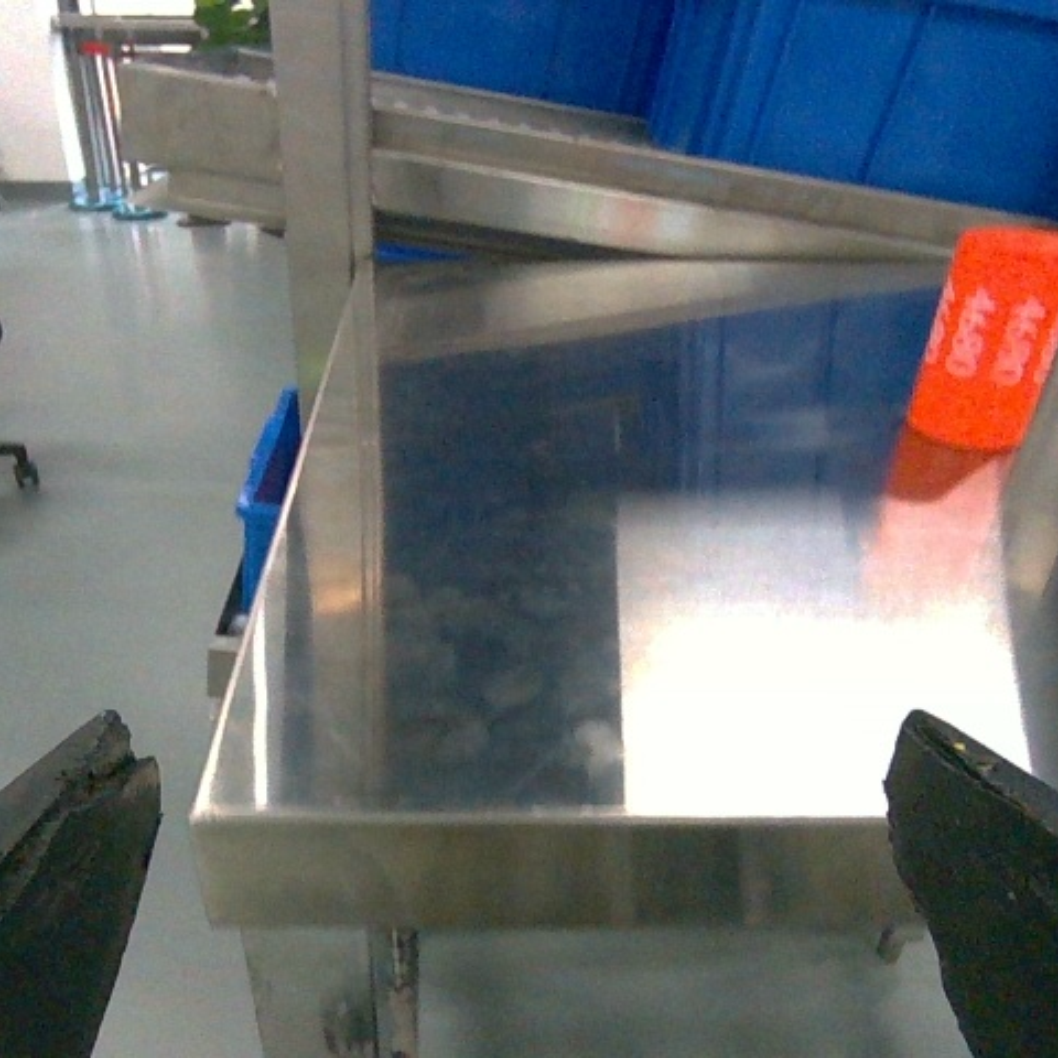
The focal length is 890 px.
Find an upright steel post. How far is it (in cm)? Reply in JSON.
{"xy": [325, 177], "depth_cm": 65.4}
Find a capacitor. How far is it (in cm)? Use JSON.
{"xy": [997, 336], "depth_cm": 36.3}
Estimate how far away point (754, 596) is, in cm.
29.6
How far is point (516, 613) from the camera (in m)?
0.289
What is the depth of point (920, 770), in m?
0.092
